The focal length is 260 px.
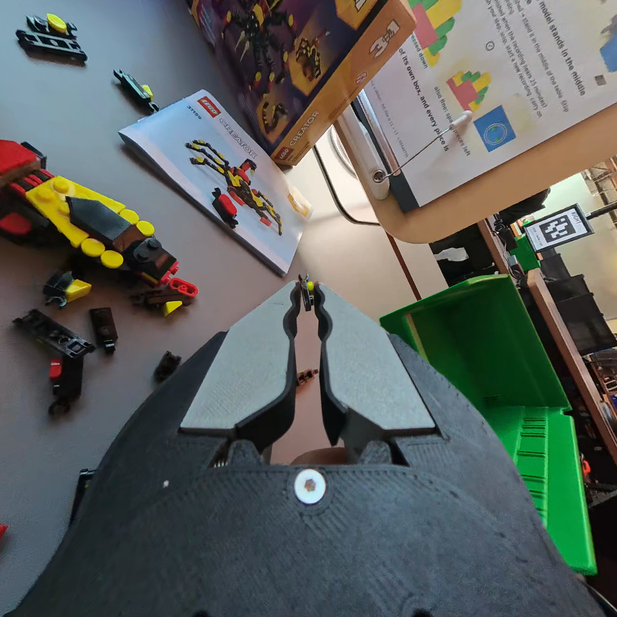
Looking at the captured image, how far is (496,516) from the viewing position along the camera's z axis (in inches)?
1.94

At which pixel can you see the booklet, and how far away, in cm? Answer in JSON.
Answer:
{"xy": [217, 180], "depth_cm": 19.5}

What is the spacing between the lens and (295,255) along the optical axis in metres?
0.233

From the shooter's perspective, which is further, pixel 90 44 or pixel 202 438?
pixel 90 44

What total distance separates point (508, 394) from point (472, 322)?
0.405 feet

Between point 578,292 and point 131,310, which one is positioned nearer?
point 131,310

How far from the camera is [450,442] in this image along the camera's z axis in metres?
0.061

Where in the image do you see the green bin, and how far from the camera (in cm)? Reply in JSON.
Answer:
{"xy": [484, 350], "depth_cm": 42.6}

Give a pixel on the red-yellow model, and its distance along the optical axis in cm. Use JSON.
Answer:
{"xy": [76, 220], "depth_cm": 11.0}

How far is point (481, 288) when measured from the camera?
1.338ft

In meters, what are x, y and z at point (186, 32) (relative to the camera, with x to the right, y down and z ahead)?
(-0.109, -0.245, 0.231)

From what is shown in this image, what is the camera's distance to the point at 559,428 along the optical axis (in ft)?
1.082

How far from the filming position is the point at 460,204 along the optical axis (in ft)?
0.796

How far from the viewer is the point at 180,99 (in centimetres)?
20.1

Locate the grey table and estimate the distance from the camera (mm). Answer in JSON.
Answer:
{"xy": [350, 267], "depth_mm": 290}

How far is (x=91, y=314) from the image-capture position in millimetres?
119

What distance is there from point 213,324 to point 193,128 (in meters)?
0.149

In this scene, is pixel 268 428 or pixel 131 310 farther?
pixel 131 310

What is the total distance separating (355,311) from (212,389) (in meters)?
0.063

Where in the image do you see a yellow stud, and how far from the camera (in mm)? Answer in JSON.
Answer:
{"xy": [308, 290], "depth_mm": 142}

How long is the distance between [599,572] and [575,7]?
70.7cm

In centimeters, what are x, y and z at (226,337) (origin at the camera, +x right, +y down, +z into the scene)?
(-3.0, 1.0, 9.3)
